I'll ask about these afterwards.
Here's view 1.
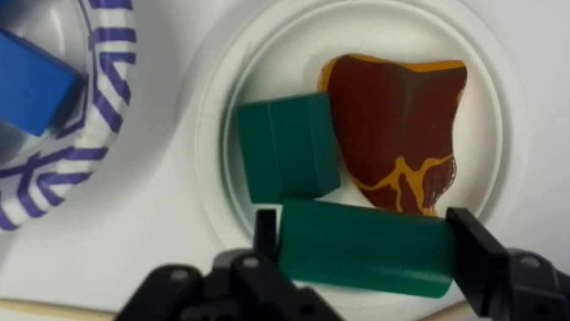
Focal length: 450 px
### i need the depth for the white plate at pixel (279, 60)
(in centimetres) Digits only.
19.6

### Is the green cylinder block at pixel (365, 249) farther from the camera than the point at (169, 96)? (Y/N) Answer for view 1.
N

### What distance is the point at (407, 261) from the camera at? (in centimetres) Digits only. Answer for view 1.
15.2

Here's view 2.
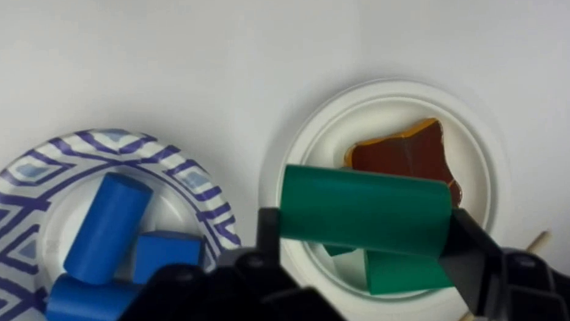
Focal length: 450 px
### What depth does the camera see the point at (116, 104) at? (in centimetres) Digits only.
28.0

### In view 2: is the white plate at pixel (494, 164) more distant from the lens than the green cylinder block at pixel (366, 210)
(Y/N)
Y

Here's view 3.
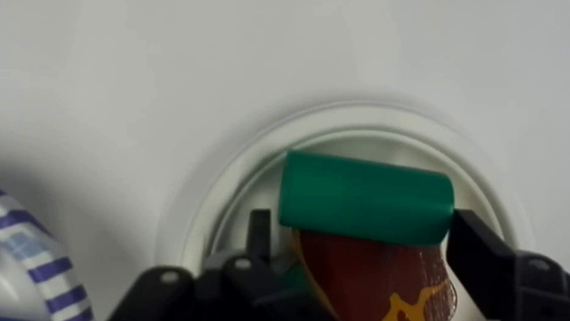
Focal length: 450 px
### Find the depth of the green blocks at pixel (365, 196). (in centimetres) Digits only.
16.5

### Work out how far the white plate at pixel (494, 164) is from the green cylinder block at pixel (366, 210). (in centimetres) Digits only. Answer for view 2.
16.8

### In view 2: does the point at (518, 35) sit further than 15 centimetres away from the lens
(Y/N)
Y

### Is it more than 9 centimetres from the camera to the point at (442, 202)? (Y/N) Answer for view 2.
Y

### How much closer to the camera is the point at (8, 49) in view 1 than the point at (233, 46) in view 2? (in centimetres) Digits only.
11.8

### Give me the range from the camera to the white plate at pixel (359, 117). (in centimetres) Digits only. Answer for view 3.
18.3

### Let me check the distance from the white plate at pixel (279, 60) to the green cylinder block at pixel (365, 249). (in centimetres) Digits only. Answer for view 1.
9.1

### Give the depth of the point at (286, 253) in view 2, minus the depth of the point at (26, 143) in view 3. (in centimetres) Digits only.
10.7

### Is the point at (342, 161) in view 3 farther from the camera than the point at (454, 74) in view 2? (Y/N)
N

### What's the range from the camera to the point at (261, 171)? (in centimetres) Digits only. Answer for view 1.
17.6

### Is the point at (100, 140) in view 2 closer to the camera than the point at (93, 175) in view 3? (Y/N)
N

